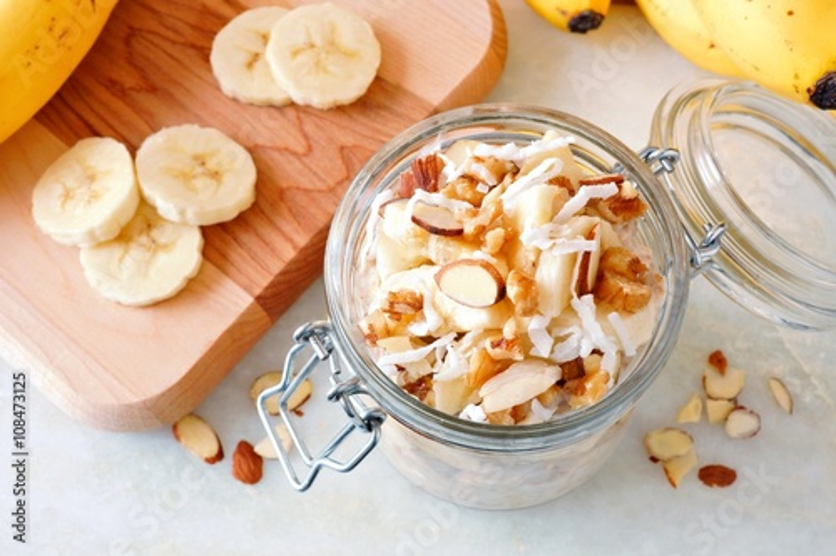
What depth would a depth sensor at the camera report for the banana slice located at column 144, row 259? Approx. 0.493 m
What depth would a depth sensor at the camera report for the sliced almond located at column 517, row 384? Approx. 0.394 m
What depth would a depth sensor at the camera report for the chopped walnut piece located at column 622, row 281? Approx. 0.403 m
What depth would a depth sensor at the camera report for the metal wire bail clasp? Approx. 0.418 m
